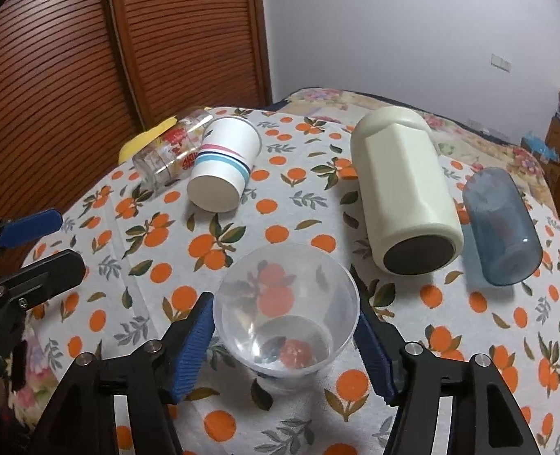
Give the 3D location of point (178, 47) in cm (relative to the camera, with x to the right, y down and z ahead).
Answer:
(-36.4, -64.7, 67.6)

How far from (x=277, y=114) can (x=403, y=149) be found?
0.288 metres

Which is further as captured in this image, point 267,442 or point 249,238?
point 249,238

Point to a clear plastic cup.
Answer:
(285, 309)

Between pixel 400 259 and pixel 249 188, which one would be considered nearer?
pixel 400 259

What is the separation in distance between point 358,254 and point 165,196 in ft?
0.713

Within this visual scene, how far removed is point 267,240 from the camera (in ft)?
0.705

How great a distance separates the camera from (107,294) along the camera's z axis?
0.600 feet

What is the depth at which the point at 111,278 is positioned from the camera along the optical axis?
0.637 ft

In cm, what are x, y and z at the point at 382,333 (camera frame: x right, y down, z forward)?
(3.7, 3.9, 8.1)

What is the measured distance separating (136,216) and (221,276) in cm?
13.8

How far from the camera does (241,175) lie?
22.4 cm

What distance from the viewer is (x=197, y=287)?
18.7cm

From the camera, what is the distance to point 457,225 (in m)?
0.133

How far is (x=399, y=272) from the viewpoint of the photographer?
0.173 metres

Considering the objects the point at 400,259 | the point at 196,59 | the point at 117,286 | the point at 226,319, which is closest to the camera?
the point at 226,319

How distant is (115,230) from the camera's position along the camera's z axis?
0.778 feet

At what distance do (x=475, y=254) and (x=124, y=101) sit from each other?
0.933 meters
